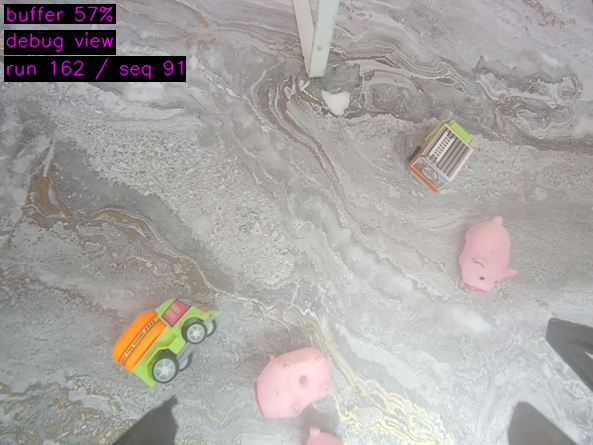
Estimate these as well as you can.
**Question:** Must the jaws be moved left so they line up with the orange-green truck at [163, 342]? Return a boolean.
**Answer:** True

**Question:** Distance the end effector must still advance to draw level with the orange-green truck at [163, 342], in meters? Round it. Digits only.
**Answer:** 0.08

